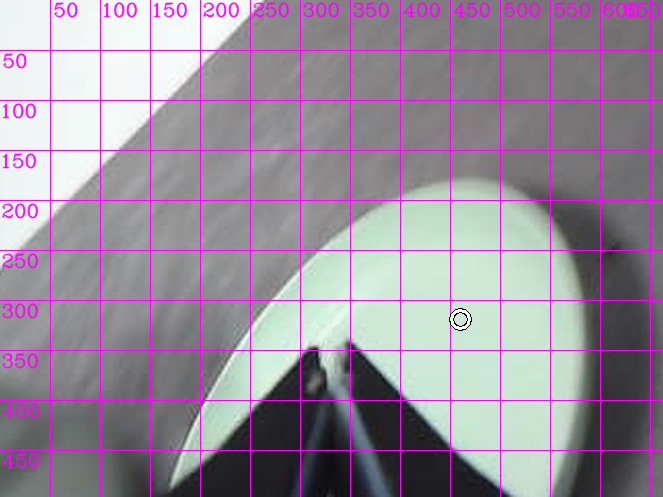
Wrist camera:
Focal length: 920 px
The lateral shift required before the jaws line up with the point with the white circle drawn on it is 4.6 centimeters right.
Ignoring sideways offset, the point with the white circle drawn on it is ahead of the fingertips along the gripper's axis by 17.4 centimeters.
